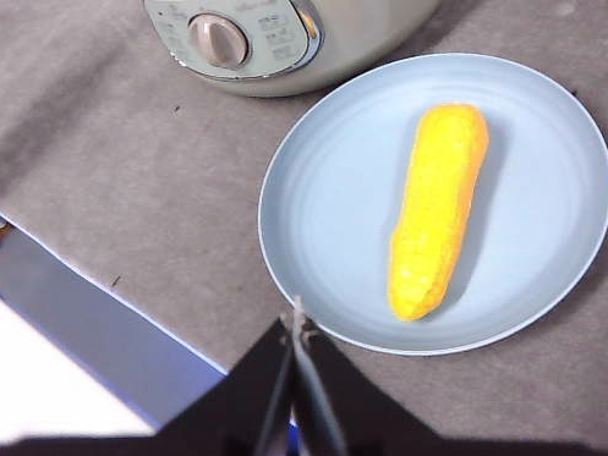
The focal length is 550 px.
Prompt: Find the corn. Give the pixel, then the depth in cm. Answer "n/a" if you can't see it.
Response: (436, 210), 29.8 cm

Prompt: How far away does the point at (396, 87) sit from the point where this was shot (cm)? Reply in plain English.
Response: I'd estimate 37.3 cm.

Prompt: Quick one: depth of the point at (475, 226) (cm)? Reply in plain English.
Response: 32.0 cm or so.

